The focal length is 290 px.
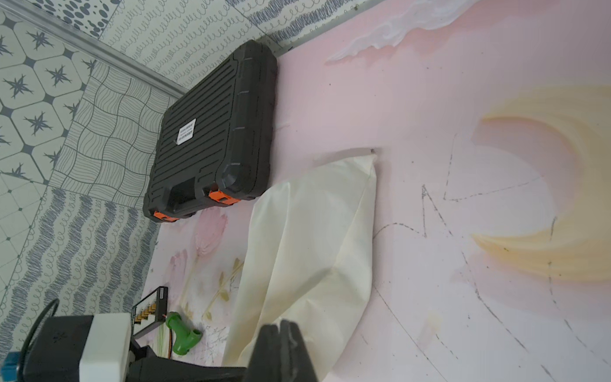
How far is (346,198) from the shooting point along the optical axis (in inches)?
14.13

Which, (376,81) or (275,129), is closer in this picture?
(376,81)

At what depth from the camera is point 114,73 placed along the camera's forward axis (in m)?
0.720

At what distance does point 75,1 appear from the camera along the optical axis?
0.548 meters

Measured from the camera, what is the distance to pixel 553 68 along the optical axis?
0.913ft

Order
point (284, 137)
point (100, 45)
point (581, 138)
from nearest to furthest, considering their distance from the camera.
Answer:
point (581, 138)
point (284, 137)
point (100, 45)

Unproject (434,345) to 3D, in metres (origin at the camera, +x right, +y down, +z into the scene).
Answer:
(0.113, 0.127, 0.285)

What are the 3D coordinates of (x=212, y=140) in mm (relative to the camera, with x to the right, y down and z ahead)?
(-168, -86, 510)

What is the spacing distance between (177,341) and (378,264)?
39.2cm

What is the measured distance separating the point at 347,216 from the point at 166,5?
52.0 cm

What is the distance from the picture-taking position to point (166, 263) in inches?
26.38

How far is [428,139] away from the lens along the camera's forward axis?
0.336m

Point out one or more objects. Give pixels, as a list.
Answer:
- soil bag [306, 248]

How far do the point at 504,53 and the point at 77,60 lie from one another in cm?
85.6

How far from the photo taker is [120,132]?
0.729 m

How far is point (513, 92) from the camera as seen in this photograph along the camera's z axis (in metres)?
0.294

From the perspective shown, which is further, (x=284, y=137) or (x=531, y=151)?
(x=284, y=137)

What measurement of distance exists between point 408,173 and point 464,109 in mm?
81
